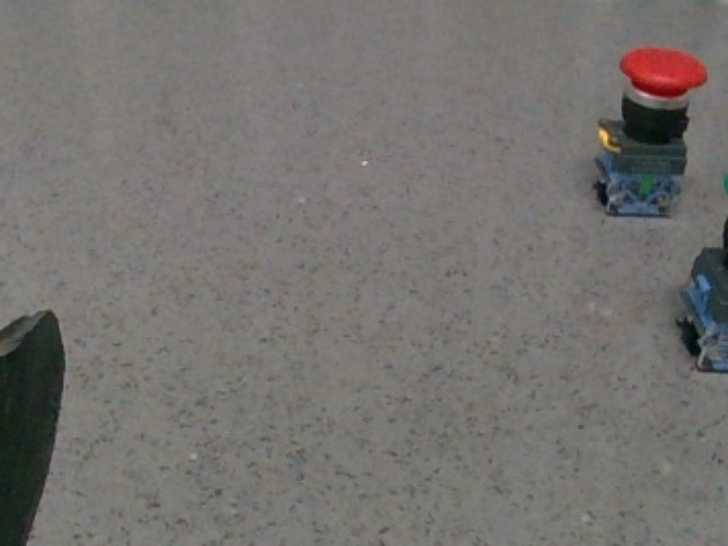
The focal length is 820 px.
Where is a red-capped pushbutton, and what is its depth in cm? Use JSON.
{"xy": [663, 74], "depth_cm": 36.5}
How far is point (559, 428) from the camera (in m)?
0.283
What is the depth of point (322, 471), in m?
0.266
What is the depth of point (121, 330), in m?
0.323
